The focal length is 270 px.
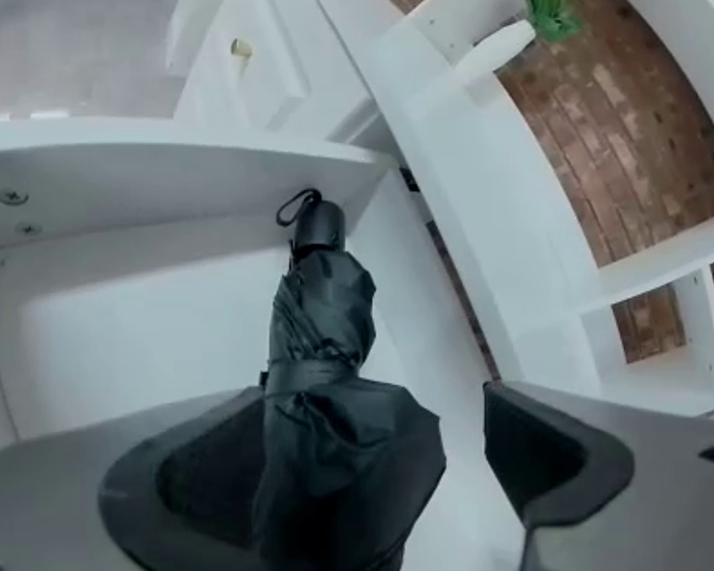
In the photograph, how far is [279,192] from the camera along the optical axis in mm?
185

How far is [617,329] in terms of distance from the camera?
0.522 m

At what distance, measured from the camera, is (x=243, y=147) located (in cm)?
12.6

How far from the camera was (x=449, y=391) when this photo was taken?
216 mm

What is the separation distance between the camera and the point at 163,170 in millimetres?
111

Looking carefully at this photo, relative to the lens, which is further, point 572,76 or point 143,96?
point 143,96

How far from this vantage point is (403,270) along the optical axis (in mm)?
229

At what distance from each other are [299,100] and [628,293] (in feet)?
1.835

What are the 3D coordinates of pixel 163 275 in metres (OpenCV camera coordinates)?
(-0.116, -0.004, 0.147)

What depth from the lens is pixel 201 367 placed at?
0.150m

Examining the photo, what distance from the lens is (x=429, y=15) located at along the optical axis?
1.406ft

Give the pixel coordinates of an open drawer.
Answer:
[123,176]

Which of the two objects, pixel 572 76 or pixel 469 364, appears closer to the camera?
pixel 469 364

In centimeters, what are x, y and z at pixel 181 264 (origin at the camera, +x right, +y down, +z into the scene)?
(-11.0, -1.1, 15.6)

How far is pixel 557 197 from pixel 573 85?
12.77 inches

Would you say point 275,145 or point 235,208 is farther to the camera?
point 235,208

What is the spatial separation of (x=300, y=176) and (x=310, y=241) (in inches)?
1.80

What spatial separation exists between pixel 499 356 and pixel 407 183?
0.153 metres
